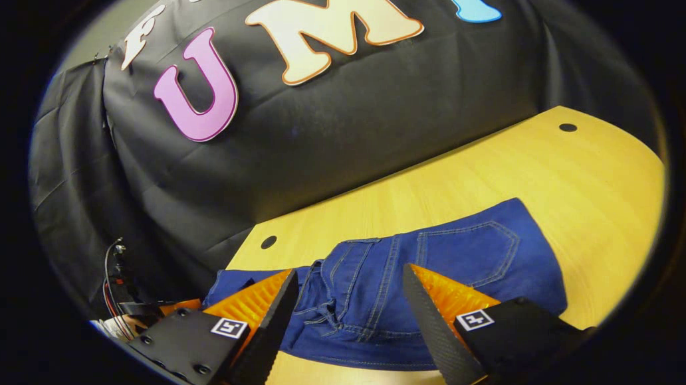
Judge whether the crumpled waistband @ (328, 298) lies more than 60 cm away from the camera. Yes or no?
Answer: No
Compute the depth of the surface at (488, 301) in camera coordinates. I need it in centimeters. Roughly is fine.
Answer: Its depth is about 8 cm.
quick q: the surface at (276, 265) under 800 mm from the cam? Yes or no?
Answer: Yes
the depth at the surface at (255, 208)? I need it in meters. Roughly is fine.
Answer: Close to 0.64 m.
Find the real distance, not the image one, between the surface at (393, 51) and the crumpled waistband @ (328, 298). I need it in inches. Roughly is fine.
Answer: I get 21 in.
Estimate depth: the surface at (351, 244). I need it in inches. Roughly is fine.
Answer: Its depth is about 13 in.
